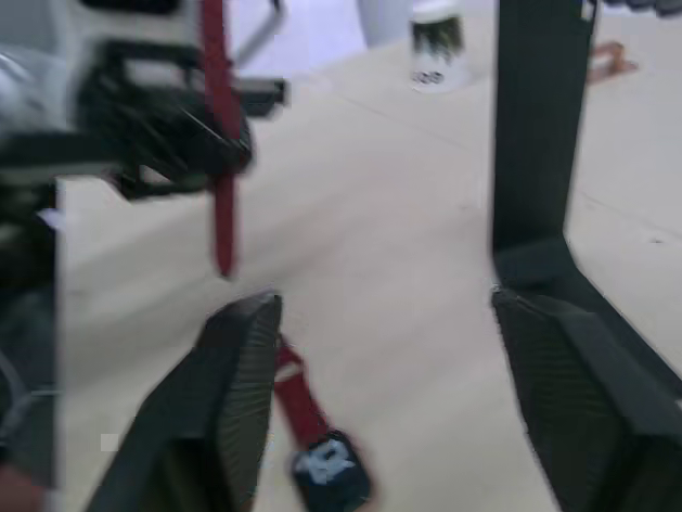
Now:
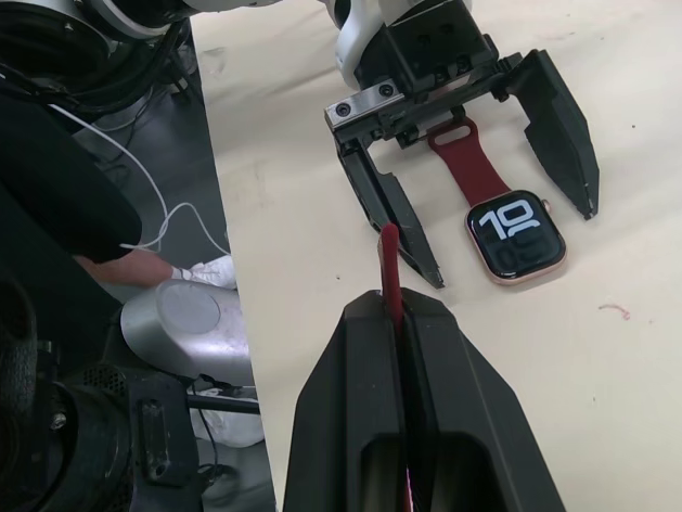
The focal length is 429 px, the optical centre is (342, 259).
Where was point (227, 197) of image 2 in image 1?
[65, 453]
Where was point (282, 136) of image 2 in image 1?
[132, 376]
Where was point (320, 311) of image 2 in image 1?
out of view
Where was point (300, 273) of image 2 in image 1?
out of view
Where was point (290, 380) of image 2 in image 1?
out of view
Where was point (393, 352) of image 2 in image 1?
on the gripper
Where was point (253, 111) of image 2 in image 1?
[108, 349]
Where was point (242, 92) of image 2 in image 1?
[100, 330]
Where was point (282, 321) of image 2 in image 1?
out of view
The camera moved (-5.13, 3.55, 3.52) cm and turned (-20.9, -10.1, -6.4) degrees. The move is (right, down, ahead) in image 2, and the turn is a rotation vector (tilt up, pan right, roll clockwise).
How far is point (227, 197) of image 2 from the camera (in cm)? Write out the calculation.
Same point in image 1: (65, 453)
Lens distortion: small
Without the rotation = (65, 453) rotated by (20.9, 10.1, 6.4) degrees = (169, 254)
Parallax in x = 169 - 227 = -58 px
Pixels from centre = 169 - 342 = -173 px
Depth = (focal length * move right - pixels from centre * move ahead) / parallax = (429 * (-5.13) - (-173) * 3.52) / (-58) = (-2200.77 - (-608.96)) / (-58) = -1591.81 / (-58) = 27.4 cm
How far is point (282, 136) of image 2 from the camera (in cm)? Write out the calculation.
Same point in image 1: (132, 376)
Lens distortion: small
Without the rotation = (132, 376) rotated by (20.9, 10.1, 6.4) degrees = (221, 196)
Parallax in x = 221 - 282 = -61 px
Pixels from centre = 221 - 342 = -121 px
Depth = (focal length * move right - pixels from centre * move ahead) / parallax = (429 * (-5.13) - (-121) * 3.52) / (-61) = (-2200.77 - (-425.92)) / (-61) = -1774.85 / (-61) = 29.1 cm
